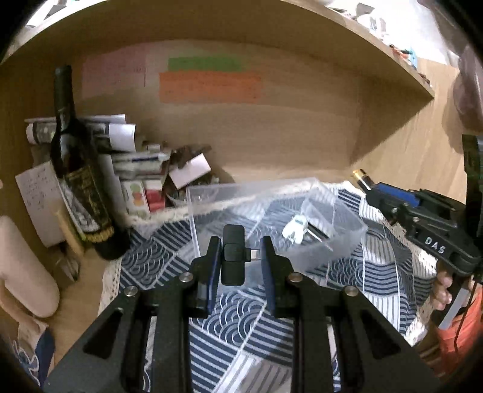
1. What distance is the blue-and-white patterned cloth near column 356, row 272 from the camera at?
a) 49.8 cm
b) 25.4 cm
b) 25.4 cm
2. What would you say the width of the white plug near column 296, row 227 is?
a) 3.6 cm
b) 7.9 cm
a) 3.6 cm
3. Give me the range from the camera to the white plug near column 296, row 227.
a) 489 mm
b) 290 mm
b) 290 mm
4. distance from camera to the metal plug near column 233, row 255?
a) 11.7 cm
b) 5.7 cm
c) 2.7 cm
a) 11.7 cm
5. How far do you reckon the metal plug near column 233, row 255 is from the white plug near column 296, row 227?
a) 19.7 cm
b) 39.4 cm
a) 19.7 cm
